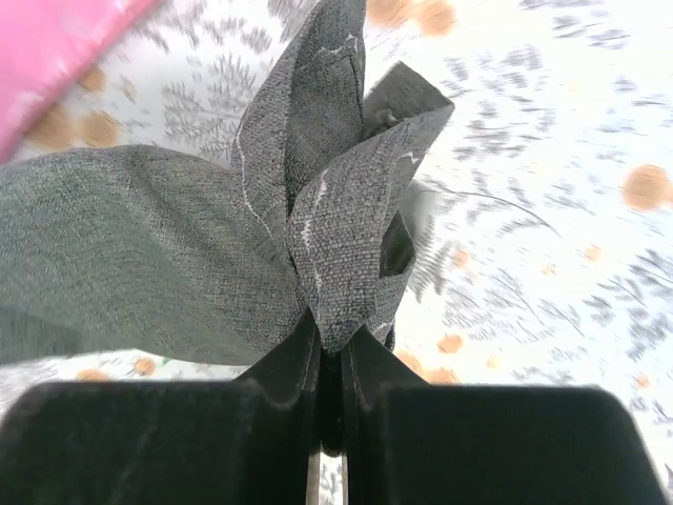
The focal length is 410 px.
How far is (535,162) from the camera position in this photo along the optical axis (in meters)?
0.339

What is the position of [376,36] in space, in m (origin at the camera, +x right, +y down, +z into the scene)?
(0.031, -0.170, 0.316)

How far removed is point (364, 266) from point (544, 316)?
1.040 ft

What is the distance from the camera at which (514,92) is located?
0.326 meters

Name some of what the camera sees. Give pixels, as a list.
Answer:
- napkin (337,231)

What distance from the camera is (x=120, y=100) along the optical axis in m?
0.328

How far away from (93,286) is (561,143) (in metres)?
0.362

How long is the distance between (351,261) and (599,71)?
1.064ft

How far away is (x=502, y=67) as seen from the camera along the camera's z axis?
1.053 ft

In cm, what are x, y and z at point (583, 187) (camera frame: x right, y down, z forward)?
(20.7, -5.8, 34.4)

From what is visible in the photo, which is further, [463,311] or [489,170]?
[463,311]

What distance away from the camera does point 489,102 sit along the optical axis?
0.327 m

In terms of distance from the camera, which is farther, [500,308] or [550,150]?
[500,308]

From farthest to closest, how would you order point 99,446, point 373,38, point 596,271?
point 596,271 → point 373,38 → point 99,446

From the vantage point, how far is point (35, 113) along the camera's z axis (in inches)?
12.48

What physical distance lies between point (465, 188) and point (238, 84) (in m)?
0.202

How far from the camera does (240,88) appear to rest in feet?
1.070

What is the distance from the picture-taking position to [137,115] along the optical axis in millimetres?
331
